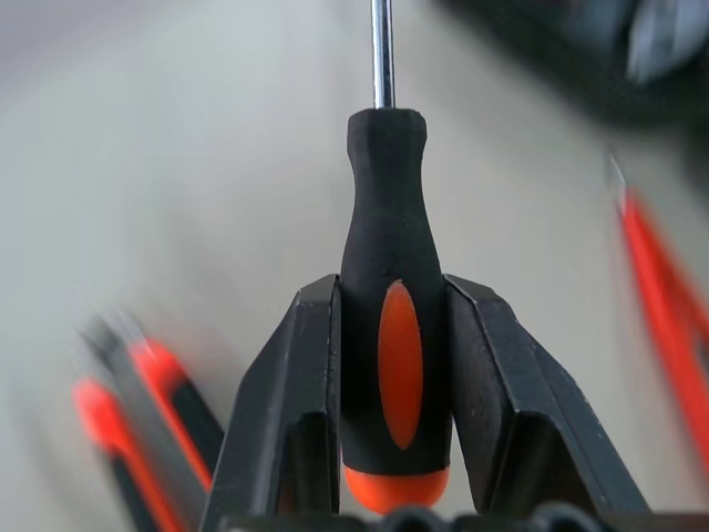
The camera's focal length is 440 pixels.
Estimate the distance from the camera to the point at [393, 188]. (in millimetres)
85 millimetres
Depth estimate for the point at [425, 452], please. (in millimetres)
79 millimetres
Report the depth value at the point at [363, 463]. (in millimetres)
79 millimetres
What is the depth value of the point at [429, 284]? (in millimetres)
80 millimetres
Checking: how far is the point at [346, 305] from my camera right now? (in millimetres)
81 millimetres
